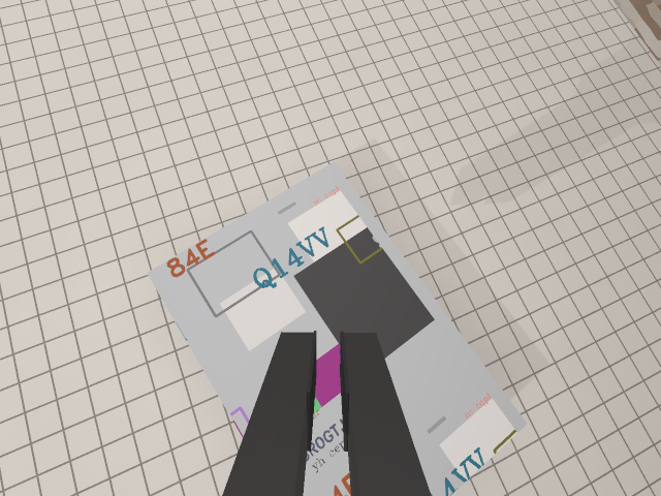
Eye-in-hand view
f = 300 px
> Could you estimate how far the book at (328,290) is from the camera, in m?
0.189
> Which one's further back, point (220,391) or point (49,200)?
point (49,200)
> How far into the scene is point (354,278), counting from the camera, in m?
0.192
